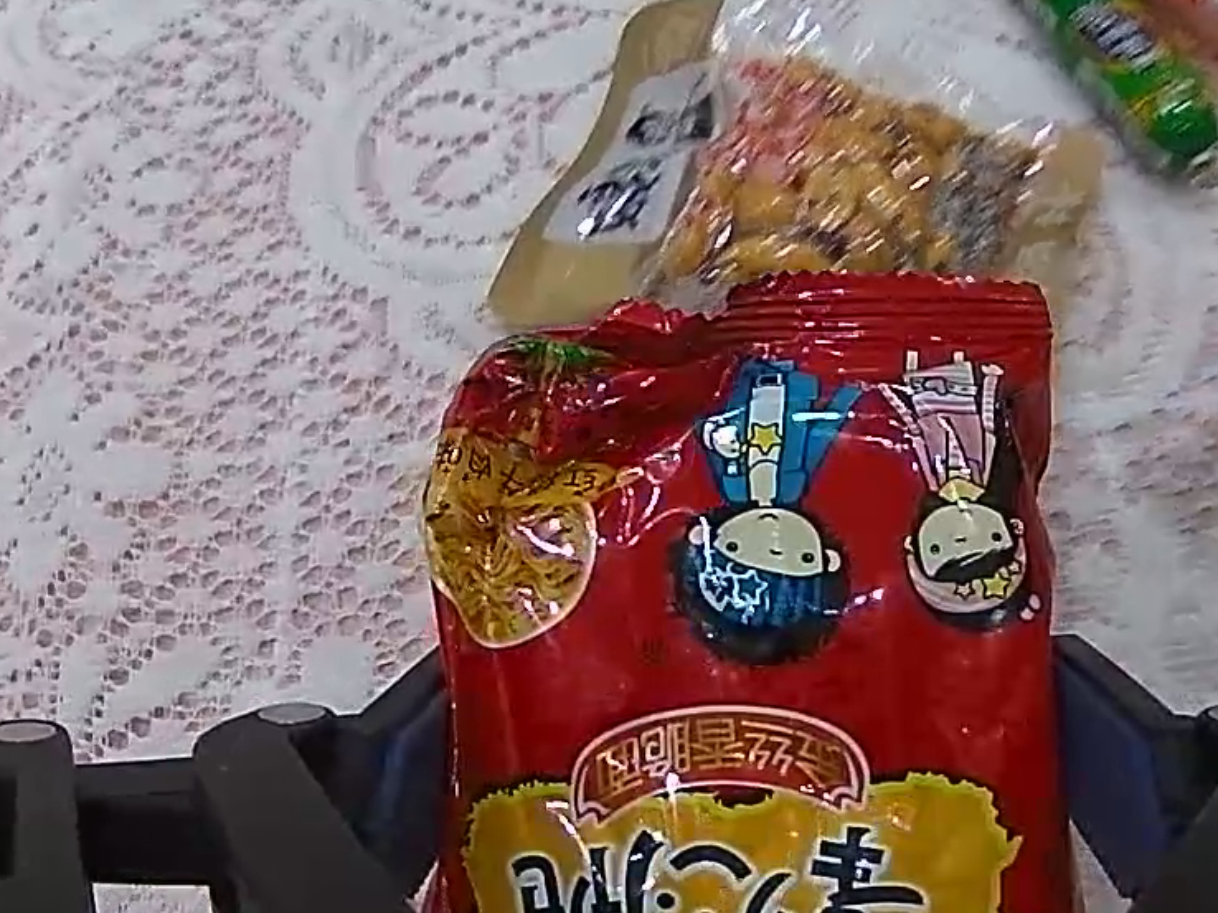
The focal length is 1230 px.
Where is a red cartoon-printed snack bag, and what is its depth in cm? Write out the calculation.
Location: (740, 558)
Endpoints: (444, 663), (1049, 634)
Span in the image = sqrt((1049 - 444)^2 + (663 - 634)^2) = 606 px
Real span: about 6.6 cm
Distance from the camera = focal length * real span / span in the image = 1230 * 6.6 / 606 = 13.4 cm
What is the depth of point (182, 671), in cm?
19.4
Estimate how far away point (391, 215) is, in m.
0.249
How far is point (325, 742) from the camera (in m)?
0.100
